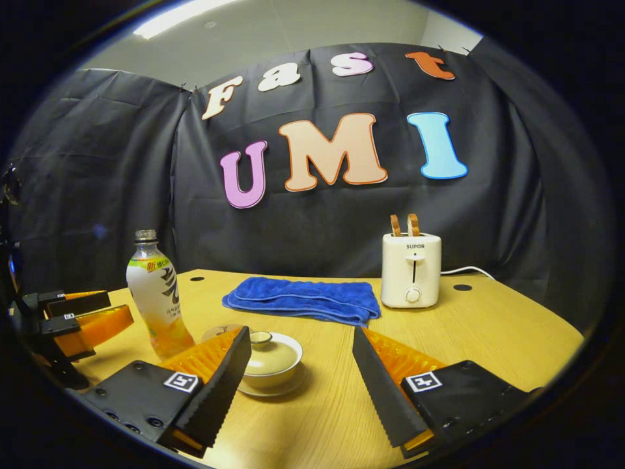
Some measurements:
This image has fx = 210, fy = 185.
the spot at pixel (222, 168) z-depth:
0.977 m
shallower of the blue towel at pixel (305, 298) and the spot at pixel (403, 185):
The blue towel at pixel (305, 298)
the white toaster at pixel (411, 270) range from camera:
0.380 m
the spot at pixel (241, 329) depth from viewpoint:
0.135 m
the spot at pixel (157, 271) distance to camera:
0.176 m
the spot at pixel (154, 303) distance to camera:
0.169 m
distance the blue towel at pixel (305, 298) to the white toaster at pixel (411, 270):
0.236 m
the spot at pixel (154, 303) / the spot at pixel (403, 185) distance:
0.752 m
